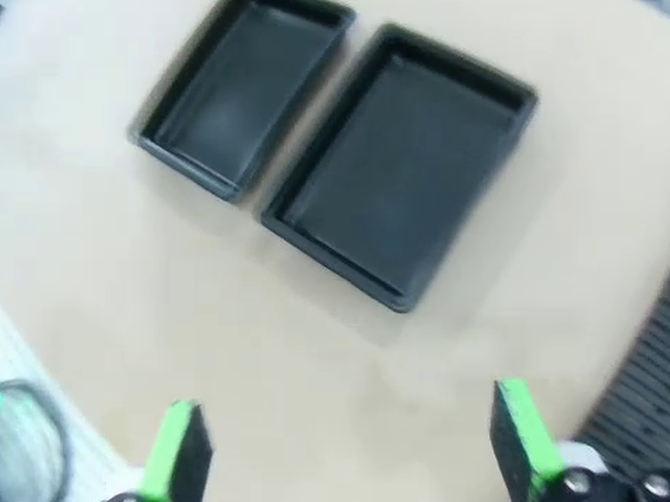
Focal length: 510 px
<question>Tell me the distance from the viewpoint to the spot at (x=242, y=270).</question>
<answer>around 40.8 centimeters</answer>
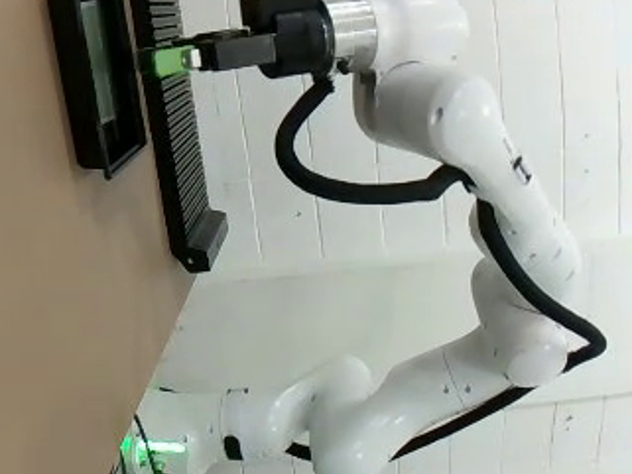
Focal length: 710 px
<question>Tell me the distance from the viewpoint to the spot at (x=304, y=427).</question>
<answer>around 108.0 centimeters</answer>
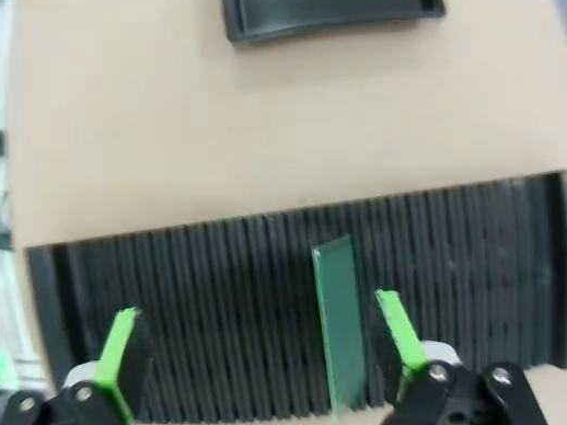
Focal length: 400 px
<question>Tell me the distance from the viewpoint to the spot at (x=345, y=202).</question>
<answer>around 32.2 centimeters</answer>
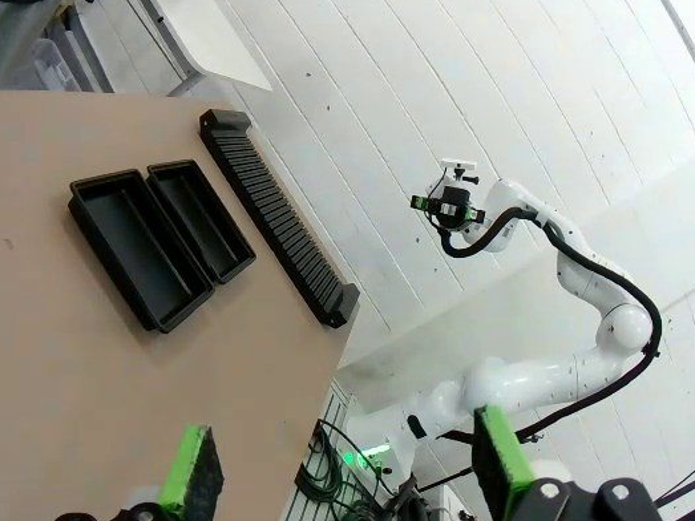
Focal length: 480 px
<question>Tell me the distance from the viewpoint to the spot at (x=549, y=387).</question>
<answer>around 87.3 centimeters</answer>
